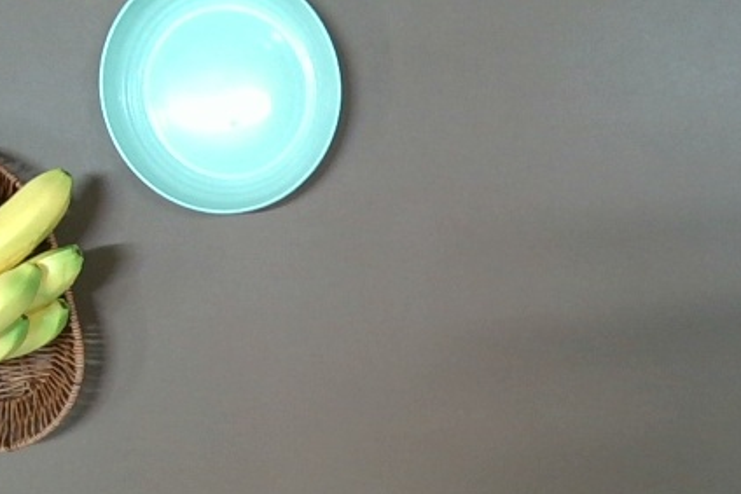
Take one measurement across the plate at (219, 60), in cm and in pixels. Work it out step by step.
Real size ≈ 19.7 cm
Edges: (100, 86), (341, 86)
Size in the image = 341 - 100 = 241 px
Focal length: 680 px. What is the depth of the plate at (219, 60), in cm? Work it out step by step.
Depth = focal length × real size / size in the image = 680 × 19.7 / 241 = 55.6 cm
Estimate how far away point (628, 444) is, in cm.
63.1
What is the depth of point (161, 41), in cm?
55.8
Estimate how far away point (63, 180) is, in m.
0.543
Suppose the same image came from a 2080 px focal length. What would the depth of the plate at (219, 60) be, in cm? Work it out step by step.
Depth = focal length × real size / size in the image = 2080 × 19.7 / 241 = 170.0 cm
